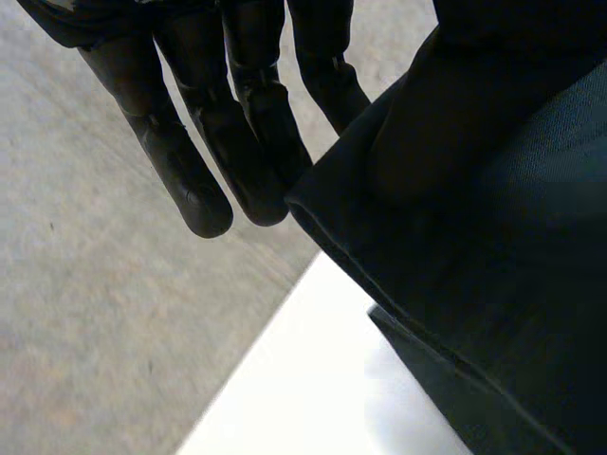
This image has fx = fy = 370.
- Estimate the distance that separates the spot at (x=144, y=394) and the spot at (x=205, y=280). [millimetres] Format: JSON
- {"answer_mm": 173}
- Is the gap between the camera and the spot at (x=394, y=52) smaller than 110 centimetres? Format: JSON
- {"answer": true}
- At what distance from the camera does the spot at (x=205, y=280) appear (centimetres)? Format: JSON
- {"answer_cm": 54.8}
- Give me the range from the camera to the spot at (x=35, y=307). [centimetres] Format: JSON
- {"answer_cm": 46.7}
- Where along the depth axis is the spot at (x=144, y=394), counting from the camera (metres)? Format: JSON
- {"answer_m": 0.503}
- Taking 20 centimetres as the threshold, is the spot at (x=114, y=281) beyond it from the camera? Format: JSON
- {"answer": true}
